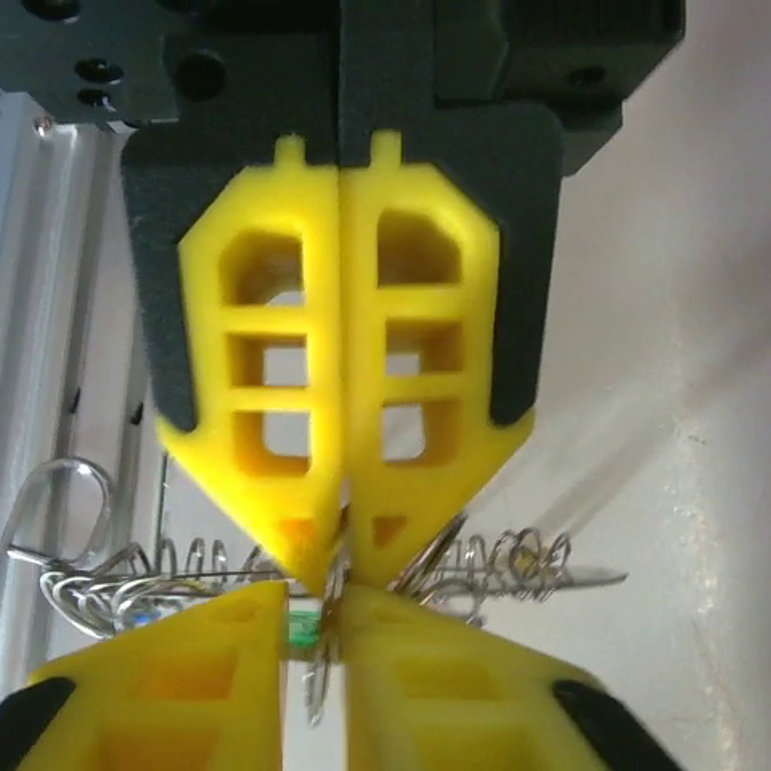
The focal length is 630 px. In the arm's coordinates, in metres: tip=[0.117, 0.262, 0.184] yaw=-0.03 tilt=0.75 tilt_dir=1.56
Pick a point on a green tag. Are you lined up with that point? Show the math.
Green tag: at (305, 628)
Where the gripper would land if lowered straight down: (318, 584)
Error right in the picture ≈ -0.001 m
Error up in the picture ≈ -0.002 m
Picture right, in the arm's axes = (cos(yaw), sin(yaw)) = (cos(-0.03), sin(-0.03)) = (1.000, -0.030)
Picture up, in the arm's axes = (-sin(yaw), cos(yaw)) = (0.030, 1.000)
Move = error right × picture right + error up × picture up = -0.001 × (1.000, -0.030) + (-0.002) × (0.030, 1.000) = (-0.001, -0.002) m
Target = tip + move = (0.117, 0.262) + (-0.001, -0.002) = (0.116, 0.260) m
Distance to move = √((-0.001)² + (-0.002)²) = 0.002 m
Lined up (within 0.02 m)? 0.002 < 0.02, so yes
